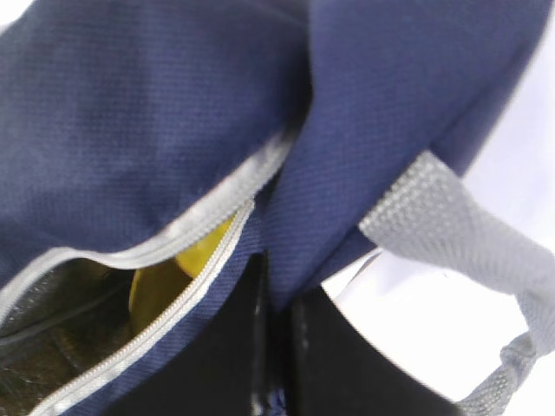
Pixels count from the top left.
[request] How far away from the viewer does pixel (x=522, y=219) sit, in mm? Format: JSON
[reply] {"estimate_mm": 318}
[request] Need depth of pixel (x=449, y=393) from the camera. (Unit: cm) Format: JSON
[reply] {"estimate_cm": 33.7}
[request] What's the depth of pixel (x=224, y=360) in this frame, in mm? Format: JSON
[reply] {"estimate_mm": 70}
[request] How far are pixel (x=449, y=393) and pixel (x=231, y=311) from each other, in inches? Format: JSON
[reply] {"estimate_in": 12.5}
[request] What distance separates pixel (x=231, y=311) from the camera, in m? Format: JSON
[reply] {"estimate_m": 0.086}
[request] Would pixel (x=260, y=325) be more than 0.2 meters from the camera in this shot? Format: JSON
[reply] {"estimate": false}
